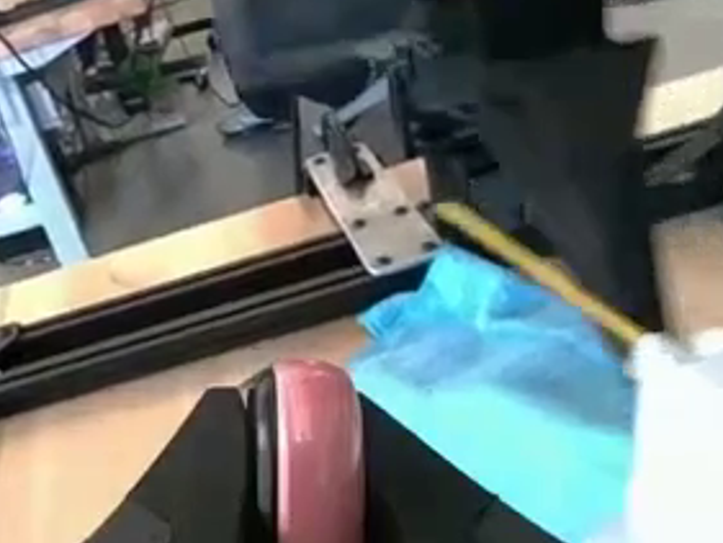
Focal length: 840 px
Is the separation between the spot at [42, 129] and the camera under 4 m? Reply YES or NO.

YES.

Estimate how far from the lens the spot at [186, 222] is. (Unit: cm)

About 233.3 cm from the camera.

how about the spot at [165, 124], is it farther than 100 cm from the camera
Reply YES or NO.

YES.

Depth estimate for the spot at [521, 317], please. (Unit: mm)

481 mm or so.

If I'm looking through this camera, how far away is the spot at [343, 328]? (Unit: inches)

Estimated at 20.6 in.

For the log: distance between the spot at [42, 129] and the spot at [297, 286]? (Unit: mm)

About 1657 mm apart.

